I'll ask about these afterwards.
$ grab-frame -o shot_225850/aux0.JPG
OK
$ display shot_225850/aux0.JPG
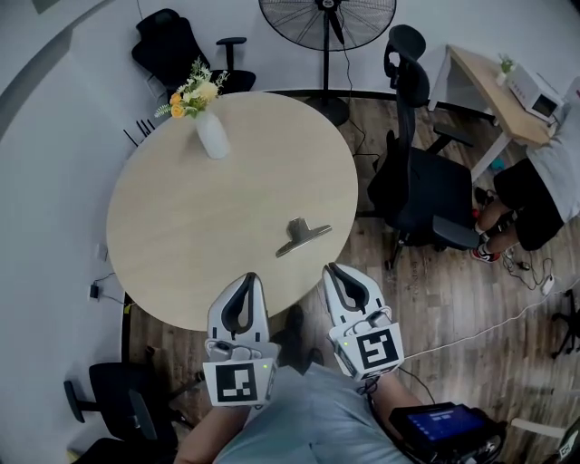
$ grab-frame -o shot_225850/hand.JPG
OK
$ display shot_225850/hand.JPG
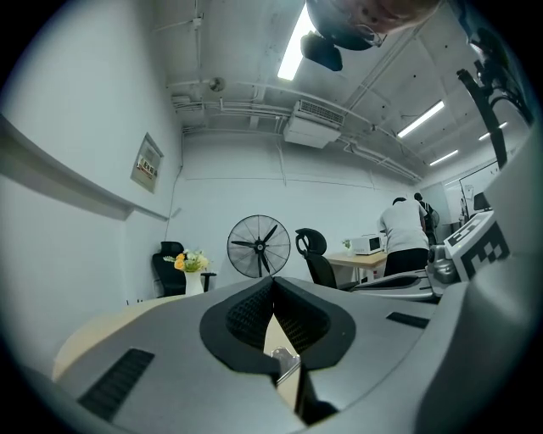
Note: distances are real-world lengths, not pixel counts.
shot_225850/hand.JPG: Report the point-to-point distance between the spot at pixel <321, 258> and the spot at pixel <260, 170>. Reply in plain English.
Measured in 3D, the distance from the spot at pixel <321, 258> to the spot at pixel <260, 170> is 1.97 meters.
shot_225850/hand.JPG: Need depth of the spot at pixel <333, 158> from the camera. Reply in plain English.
The spot at pixel <333, 158> has a depth from the camera of 2.82 meters.
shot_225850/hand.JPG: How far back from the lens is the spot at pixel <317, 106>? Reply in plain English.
The spot at pixel <317, 106> sits 1.66 meters from the camera.
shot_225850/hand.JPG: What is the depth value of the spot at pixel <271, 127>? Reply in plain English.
The camera is separated from the spot at pixel <271, 127> by 2.40 meters.
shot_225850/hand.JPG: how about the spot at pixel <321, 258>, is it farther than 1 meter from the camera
Nope.
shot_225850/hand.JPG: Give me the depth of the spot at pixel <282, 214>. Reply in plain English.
The distance between the lens and the spot at pixel <282, 214> is 2.16 meters.
